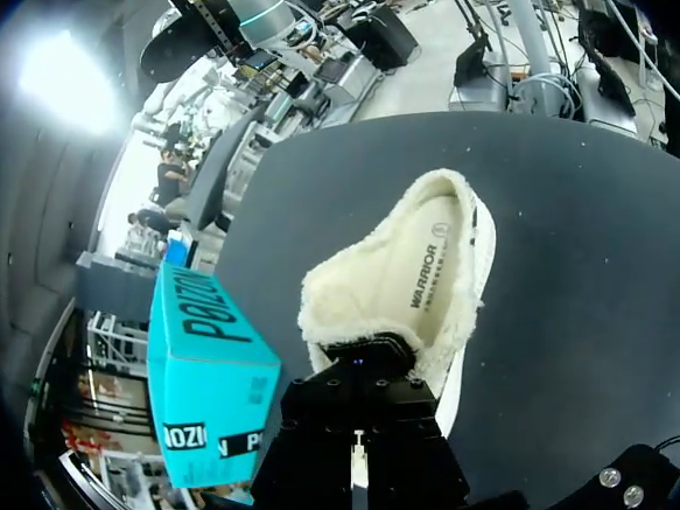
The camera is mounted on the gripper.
**Question:** From where this photo was taken, how far away is pixel (334, 113)?
[1] 3217 millimetres
[2] 1813 millimetres
[3] 5706 millimetres
[4] 1022 millimetres
**Answer:** [2]

**Question:** Which is farther out, pixel (527, 123) or pixel (373, 64)?
[1] pixel (527, 123)
[2] pixel (373, 64)
**Answer:** [2]

**Question:** Based on this photo, what's the distance between pixel (214, 434) and pixel (322, 307)?
[1] 942 millimetres
[2] 286 millimetres
[3] 519 millimetres
**Answer:** [2]

**Question:** Measure how far pixel (521, 265) and pixel (373, 64) are from each other.
[1] 2259 millimetres
[2] 4162 millimetres
**Answer:** [1]

**Question:** Of the two, pixel (322, 307) and pixel (214, 434), which is closest to the camera?
[1] pixel (214, 434)
[2] pixel (322, 307)
**Answer:** [2]

**Question:** Any idea how far pixel (527, 123) is from pixel (514, 226)?
[1] 180 millimetres
[2] 124 millimetres
[3] 85 millimetres
**Answer:** [2]

**Question:** So how far away from us is pixel (514, 226) in this picture?
[1] 164 millimetres
[2] 335 millimetres
[3] 80 millimetres
**Answer:** [1]

